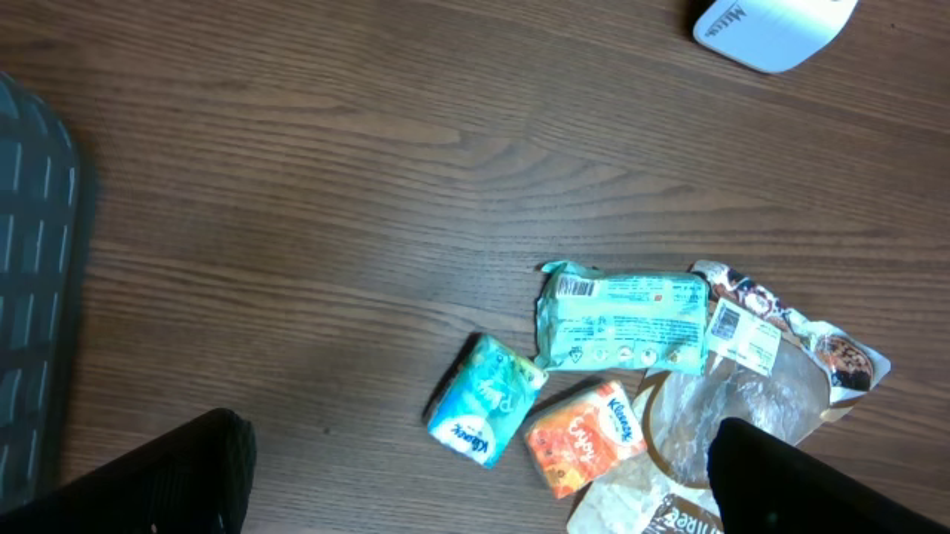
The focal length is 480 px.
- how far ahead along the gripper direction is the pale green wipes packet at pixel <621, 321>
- 211 millimetres
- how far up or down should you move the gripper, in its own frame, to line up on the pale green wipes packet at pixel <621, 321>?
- down by 106 millimetres
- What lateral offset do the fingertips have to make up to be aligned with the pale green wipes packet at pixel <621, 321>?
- right by 99 millimetres
